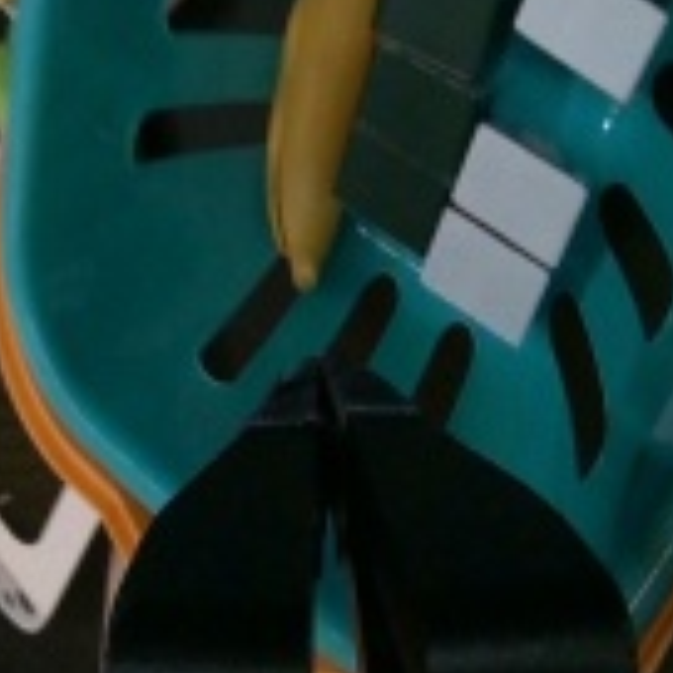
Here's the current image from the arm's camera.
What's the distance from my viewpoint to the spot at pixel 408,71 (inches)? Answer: 10.3 inches.
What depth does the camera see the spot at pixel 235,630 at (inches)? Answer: 2.9 inches.
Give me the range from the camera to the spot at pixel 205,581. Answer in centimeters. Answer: 7.8 centimeters.
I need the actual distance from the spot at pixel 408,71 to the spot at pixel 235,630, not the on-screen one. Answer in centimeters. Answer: 20.9 centimeters.
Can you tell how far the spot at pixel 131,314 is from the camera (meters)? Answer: 0.254 meters.
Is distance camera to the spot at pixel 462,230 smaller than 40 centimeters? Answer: Yes.
